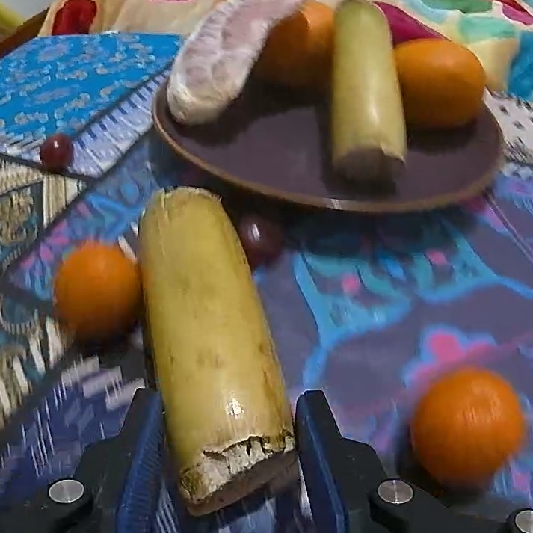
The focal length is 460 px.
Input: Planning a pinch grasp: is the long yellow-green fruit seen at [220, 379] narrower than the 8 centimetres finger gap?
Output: yes
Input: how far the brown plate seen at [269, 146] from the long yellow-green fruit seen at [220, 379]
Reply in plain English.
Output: distance from the brown plate seen at [269, 146] to the long yellow-green fruit seen at [220, 379] is roughly 14.9 centimetres
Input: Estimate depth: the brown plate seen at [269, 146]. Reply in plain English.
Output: The camera is separated from the brown plate seen at [269, 146] by 23.2 centimetres.
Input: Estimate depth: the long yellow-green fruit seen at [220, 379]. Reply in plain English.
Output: From the lens, the long yellow-green fruit seen at [220, 379] is about 12.3 centimetres away.
